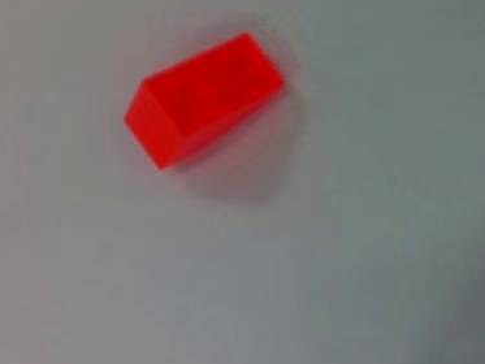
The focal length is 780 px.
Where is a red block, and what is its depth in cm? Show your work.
Pixel: (185, 105)
Edges: (137, 136), (264, 55)
Apparent size = sqrt((264 - 137)^2 + (136 - 55)^2) = 151 px
Actual size ≈ 3.5 cm
Distance = focal length * actual size / apparent size = 780 * 3.5 / 151 = 18.1 cm
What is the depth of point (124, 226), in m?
0.192
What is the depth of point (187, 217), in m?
0.192
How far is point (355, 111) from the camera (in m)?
0.194
